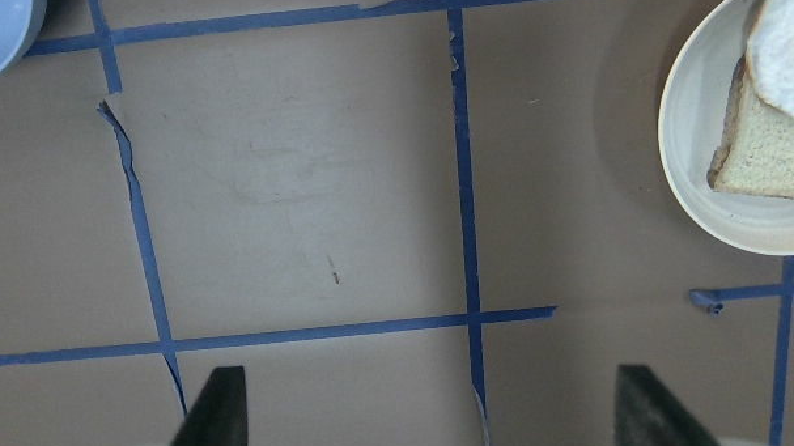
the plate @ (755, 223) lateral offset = right 10.2 inches
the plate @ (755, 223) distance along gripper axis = 11.0 inches
